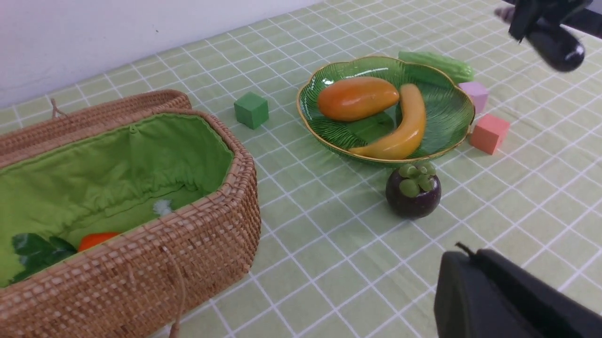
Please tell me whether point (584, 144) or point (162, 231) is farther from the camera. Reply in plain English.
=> As for point (584, 144) and point (162, 231), the farther away is point (584, 144).
